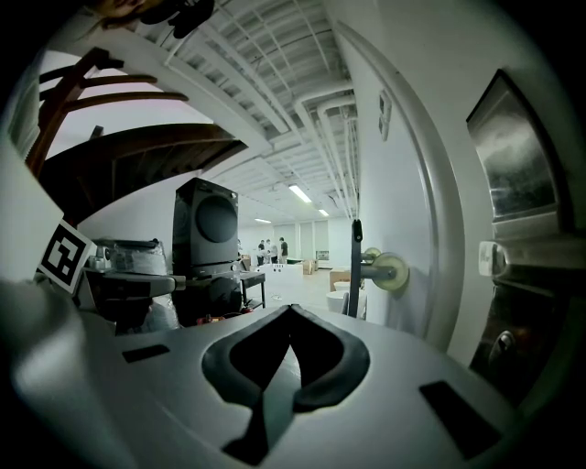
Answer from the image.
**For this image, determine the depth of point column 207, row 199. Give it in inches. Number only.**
46.8

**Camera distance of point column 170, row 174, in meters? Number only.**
1.581

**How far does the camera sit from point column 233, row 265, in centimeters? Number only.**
145.1

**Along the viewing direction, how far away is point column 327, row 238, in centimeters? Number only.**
512.1

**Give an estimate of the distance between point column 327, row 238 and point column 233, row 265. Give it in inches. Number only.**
164.9

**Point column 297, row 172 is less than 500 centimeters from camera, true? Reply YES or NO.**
YES.

